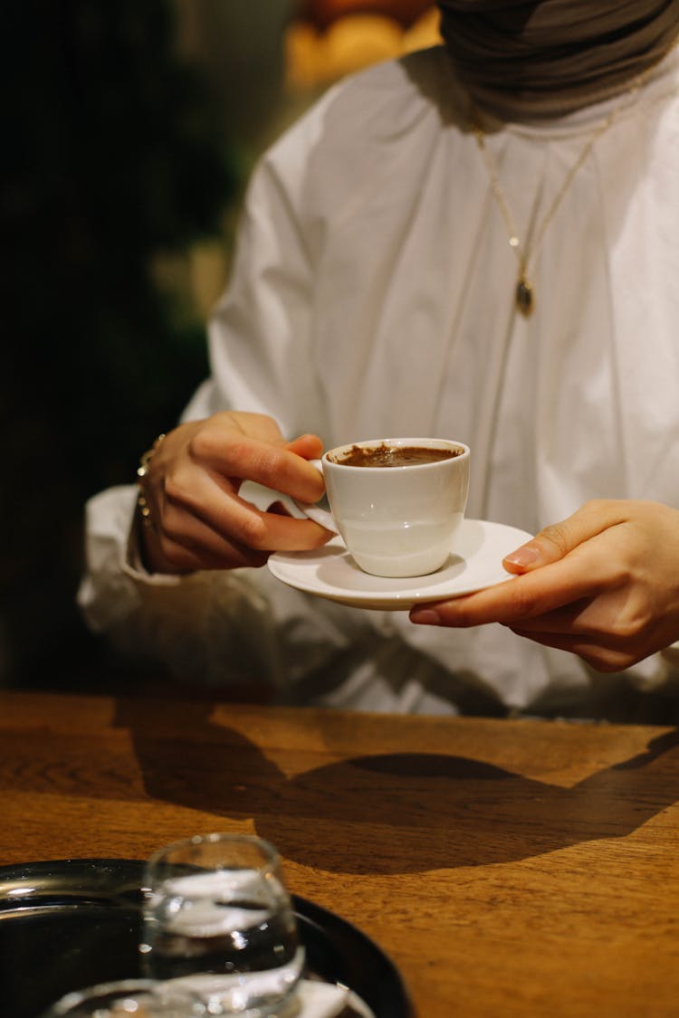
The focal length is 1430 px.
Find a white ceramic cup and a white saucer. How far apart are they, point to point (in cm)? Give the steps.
White ceramic cup: pixel (396, 505), depth ≈ 60.8 cm
White saucer: pixel (402, 591), depth ≈ 59.0 cm
Offset across the image ≈ 3.5 cm
Depth offset = 60.8 - 59.0 = 1.8 cm
Straight-line distance = sqrt(offset across the image^2 + depth offset^2) = sqrt(3.5^2 + 1.8^2) = 3.9 cm
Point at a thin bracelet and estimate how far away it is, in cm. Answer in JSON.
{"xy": [139, 482], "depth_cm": 78.1}
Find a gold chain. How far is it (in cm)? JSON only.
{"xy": [556, 202], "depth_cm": 80.3}
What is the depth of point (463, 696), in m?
0.852
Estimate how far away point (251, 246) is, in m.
0.898
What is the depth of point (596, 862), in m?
0.597
